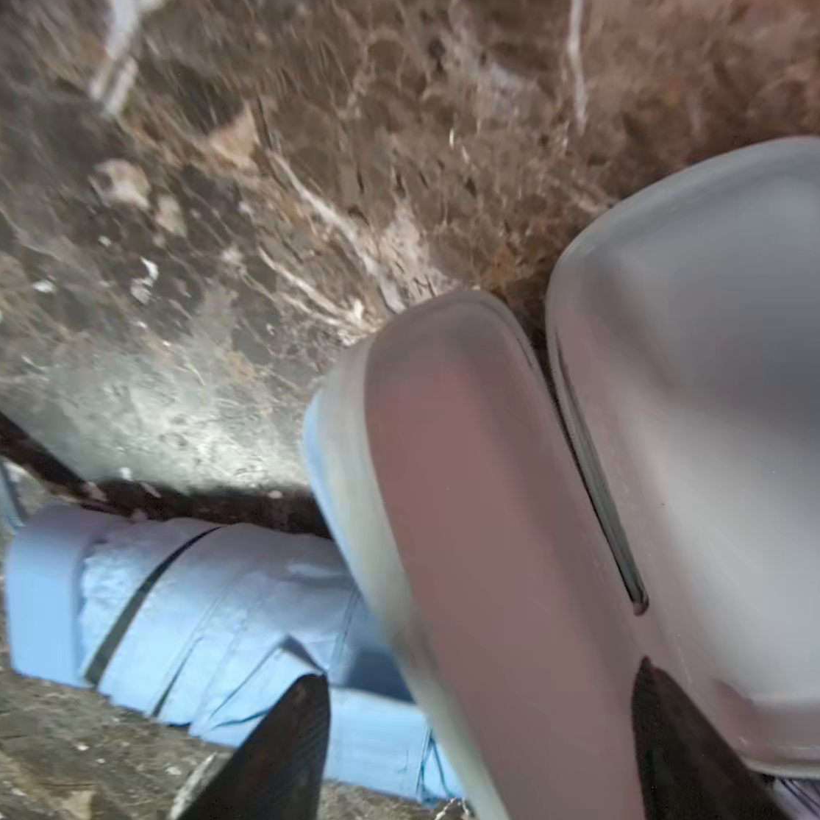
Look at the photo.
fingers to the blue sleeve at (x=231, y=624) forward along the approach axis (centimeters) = 3.8
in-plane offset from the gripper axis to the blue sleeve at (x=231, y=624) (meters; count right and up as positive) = (-0.070, -0.025)
